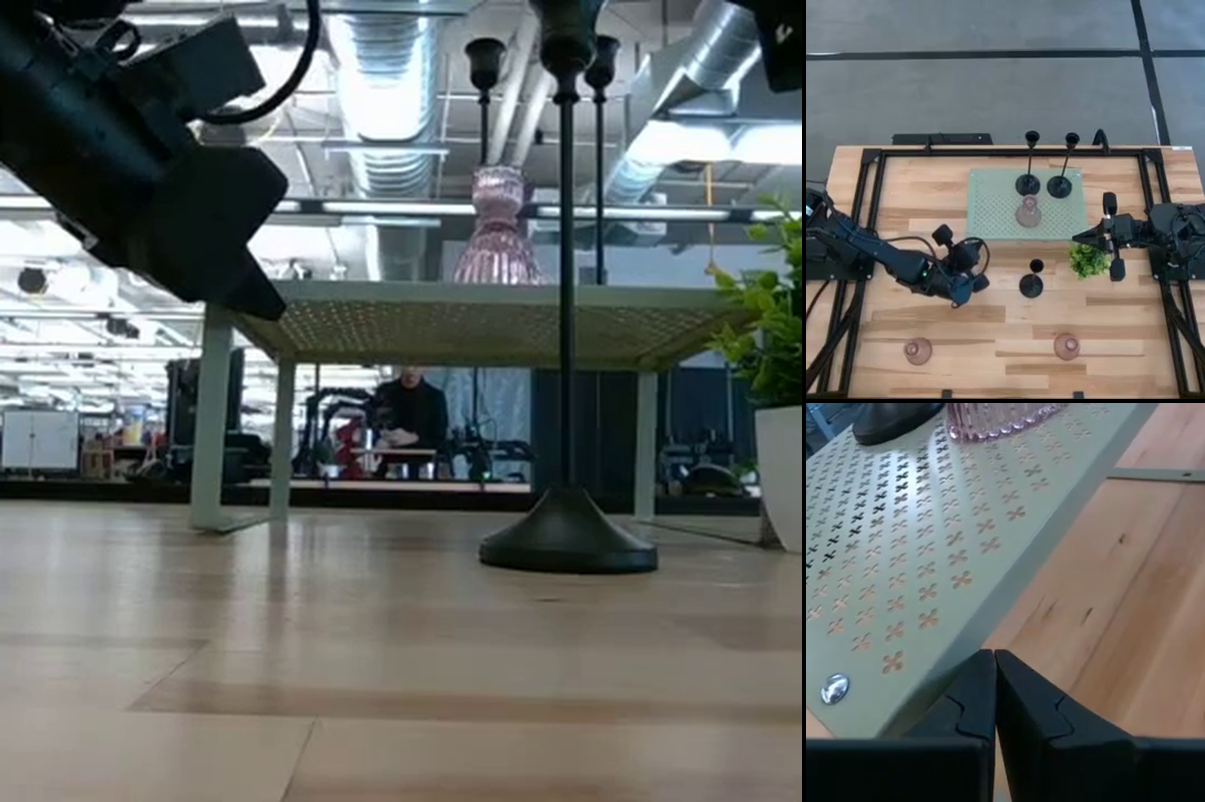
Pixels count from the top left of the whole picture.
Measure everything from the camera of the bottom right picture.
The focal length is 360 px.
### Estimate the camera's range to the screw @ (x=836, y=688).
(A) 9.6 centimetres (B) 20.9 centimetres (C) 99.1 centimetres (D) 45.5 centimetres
A

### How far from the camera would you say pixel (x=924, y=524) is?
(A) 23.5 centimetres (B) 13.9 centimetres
B

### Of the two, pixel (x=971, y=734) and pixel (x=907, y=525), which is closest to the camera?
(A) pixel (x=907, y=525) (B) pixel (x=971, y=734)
B

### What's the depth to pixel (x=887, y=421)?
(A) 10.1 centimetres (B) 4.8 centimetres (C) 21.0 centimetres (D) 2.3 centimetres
C

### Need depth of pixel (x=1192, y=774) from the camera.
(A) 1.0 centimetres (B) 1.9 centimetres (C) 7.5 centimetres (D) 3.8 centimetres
D

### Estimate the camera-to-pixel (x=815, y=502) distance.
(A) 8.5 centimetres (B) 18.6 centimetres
B

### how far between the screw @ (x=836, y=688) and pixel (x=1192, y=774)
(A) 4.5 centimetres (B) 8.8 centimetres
B

